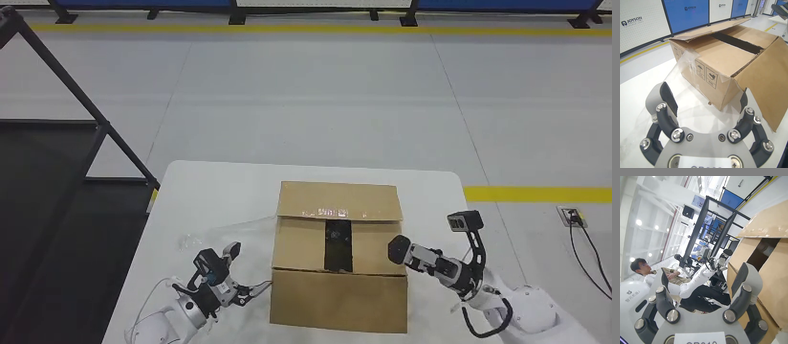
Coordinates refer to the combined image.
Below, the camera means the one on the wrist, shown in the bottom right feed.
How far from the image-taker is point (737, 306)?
6.1 cm

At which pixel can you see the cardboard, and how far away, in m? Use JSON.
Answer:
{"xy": [780, 271], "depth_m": 0.128}

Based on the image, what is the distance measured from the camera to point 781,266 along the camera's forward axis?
13.1cm

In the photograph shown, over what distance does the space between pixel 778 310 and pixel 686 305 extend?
3.285ft

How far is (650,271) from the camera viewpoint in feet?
3.474

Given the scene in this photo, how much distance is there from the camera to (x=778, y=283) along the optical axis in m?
0.123

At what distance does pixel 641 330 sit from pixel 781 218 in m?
0.281

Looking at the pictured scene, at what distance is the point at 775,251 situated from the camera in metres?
0.160

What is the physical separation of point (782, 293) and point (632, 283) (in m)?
0.561

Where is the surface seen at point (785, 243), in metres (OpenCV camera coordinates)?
(0.163, -0.032, 0.143)

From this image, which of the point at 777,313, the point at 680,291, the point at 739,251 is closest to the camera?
the point at 777,313

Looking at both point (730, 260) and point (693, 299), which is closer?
point (730, 260)

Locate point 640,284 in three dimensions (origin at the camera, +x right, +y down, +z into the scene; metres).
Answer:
(-0.341, 0.133, 0.398)

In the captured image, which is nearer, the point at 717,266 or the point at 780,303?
the point at 780,303

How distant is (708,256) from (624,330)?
1.572ft

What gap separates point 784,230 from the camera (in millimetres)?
125

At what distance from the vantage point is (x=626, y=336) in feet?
0.827

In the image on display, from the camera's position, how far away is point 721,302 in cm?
102.5
